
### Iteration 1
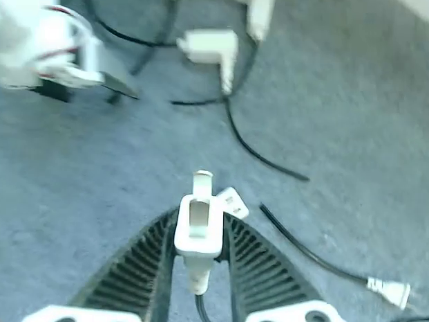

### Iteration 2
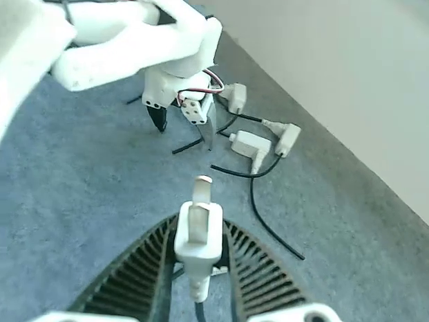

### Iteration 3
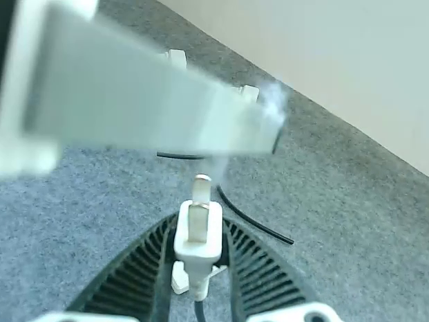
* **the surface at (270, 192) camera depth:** 13 in
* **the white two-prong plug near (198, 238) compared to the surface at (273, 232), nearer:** The white two-prong plug near (198, 238)
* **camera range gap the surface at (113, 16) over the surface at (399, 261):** 5 in
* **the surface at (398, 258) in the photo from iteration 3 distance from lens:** 12 in
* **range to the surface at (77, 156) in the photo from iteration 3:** 12 in
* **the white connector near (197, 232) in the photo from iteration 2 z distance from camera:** 4 in
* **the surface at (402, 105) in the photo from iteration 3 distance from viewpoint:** 15 in
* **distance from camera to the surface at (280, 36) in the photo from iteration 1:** 13 in
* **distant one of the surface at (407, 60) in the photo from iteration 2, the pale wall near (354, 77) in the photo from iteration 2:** The pale wall near (354, 77) in the photo from iteration 2
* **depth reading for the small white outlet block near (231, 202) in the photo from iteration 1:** 11 in
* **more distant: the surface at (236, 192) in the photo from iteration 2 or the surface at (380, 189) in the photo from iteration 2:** The surface at (380, 189) in the photo from iteration 2
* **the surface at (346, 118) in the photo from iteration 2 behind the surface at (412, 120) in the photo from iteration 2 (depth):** 3 in
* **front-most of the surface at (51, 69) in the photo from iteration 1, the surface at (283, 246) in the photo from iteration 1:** The surface at (51, 69) in the photo from iteration 1
